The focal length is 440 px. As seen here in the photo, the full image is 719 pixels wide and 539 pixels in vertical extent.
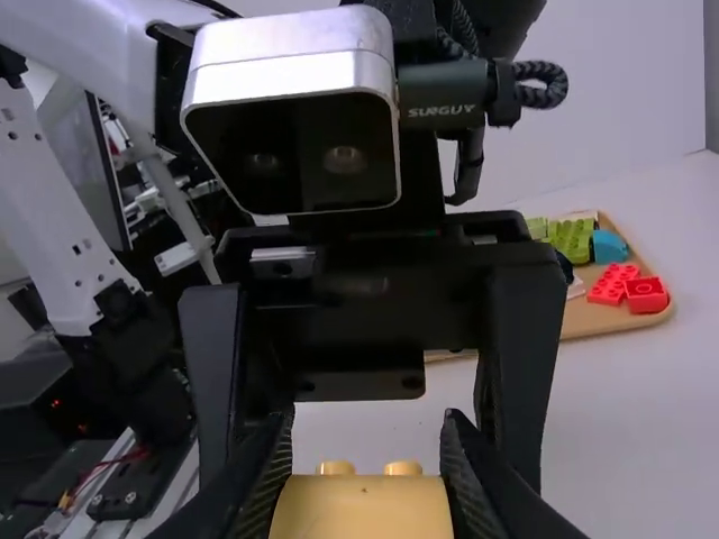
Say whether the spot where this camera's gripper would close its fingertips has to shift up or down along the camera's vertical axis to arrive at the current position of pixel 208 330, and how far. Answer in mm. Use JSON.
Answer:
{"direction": "up", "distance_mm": 19}

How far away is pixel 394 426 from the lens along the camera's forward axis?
423 millimetres

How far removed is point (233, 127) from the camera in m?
0.09

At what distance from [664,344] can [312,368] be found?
37.9 cm

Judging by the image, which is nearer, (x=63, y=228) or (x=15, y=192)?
(x=15, y=192)

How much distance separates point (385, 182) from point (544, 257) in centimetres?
5.2

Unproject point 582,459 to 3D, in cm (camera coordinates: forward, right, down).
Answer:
(32.9, 16.7, 13.9)

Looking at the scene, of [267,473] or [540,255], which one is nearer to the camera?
[267,473]

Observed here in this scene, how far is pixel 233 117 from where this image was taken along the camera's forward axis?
85 millimetres

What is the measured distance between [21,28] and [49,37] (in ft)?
0.06

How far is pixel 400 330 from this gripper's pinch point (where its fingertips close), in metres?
0.05

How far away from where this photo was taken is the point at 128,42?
0.658 feet

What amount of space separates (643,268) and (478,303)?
0.45 meters

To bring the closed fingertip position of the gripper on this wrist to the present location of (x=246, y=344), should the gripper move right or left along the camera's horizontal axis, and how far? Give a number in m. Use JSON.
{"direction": "left", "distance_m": 0.033}

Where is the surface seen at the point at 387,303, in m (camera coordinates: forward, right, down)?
(0.136, 0.008, 0.009)

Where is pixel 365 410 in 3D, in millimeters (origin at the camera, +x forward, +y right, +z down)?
(455, 5, 140)

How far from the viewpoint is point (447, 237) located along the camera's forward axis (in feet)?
0.44

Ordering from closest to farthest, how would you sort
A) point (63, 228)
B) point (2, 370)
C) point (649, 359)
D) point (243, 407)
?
point (243, 407) → point (63, 228) → point (649, 359) → point (2, 370)

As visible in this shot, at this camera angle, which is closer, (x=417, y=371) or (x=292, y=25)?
(x=292, y=25)

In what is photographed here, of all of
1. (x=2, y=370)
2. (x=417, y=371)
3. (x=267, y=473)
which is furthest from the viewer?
(x=2, y=370)

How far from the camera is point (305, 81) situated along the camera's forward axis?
81mm

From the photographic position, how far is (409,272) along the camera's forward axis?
12.7cm

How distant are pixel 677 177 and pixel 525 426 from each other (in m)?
0.72

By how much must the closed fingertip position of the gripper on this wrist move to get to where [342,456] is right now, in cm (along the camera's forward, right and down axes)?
(31.7, -1.8, 13.6)

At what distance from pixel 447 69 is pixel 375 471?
14.46 inches

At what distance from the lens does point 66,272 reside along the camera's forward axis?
0.35 meters

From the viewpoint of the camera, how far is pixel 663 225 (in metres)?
0.56
